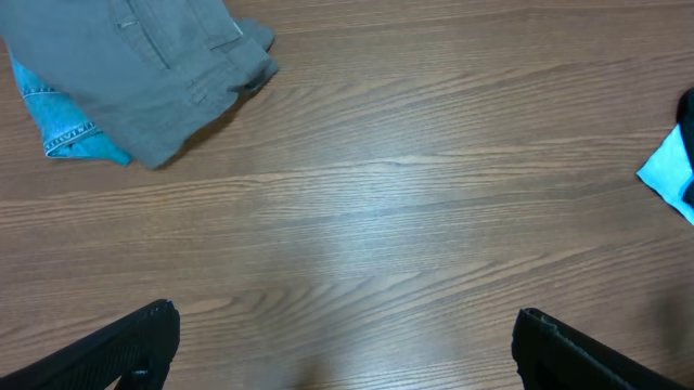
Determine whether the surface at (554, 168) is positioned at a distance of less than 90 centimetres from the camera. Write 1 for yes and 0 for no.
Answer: 1
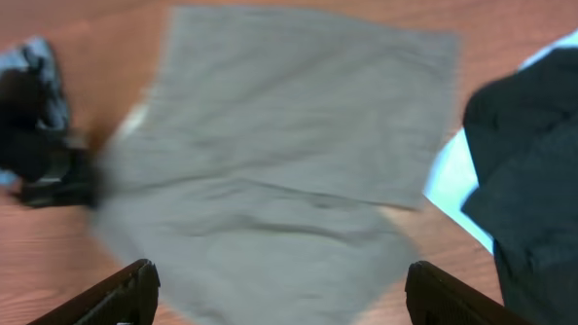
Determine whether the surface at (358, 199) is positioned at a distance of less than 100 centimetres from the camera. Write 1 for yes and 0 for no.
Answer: 1
